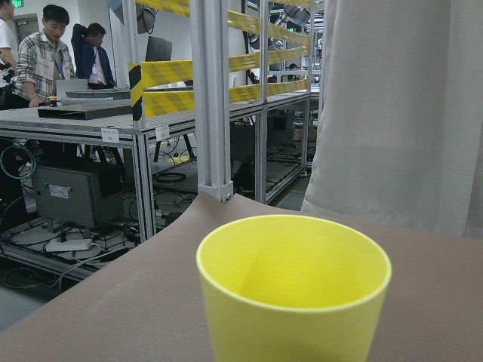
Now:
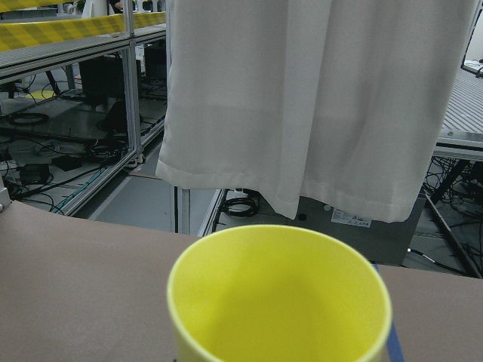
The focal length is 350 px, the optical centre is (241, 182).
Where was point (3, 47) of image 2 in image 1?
[173, 110]
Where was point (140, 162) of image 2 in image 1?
hidden
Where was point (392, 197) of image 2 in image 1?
out of view
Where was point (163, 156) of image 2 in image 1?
[309, 196]
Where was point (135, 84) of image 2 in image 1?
[264, 144]
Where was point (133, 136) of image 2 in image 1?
[260, 192]
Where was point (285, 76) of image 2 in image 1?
[446, 111]
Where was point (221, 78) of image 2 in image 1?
[372, 120]
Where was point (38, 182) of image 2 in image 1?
hidden
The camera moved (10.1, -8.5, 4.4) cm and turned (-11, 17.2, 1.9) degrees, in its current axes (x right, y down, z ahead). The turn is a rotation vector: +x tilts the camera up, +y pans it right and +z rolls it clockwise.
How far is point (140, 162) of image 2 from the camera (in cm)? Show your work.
In image 1: hidden, so can't triangulate
Depth by eye ≈ 233.6 cm
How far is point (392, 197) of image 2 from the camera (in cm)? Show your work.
In image 1: out of view, so can't triangulate
Depth by eye ≈ 87.7 cm
